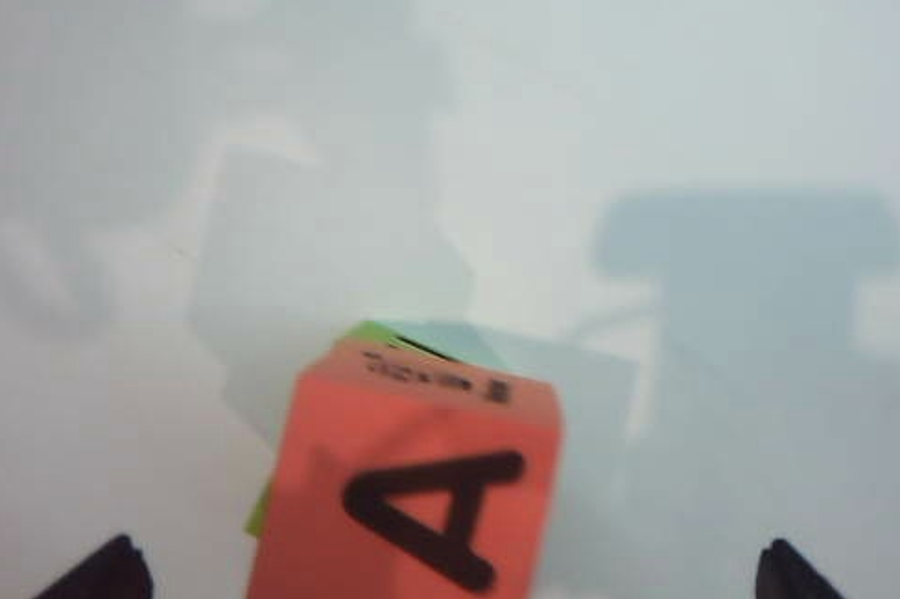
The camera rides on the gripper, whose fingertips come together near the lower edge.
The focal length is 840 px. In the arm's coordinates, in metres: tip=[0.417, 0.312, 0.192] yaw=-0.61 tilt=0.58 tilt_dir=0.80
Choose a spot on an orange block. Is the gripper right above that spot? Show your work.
Orange block: pixel (414, 485)
Spot straight below the gripper: (454, 461)
Error right in the picture ≈ -0.007 m
Error up in the picture ≈ -0.005 m
Picture right, in the arm's axes = (cos(yaw), sin(yaw)) = (cos(-0.61), sin(-0.61)) = (0.820, -0.573)
Picture up, in the arm's axes = (-sin(yaw), cos(yaw)) = (0.573, 0.820)
Move = error right × picture right + error up × picture up = -0.007 × (0.820, -0.573) + (-0.005) × (0.573, 0.820) = (-0.009, 0.000) m
Goal = tip + move = (0.417, 0.312) + (-0.009, 0.000) = (0.408, 0.312) m
Length of the move = √((-0.009)² + 0.000²) = 0.009 m
Lined up (within 0.02 m)? 0.009 < 0.02, so yes
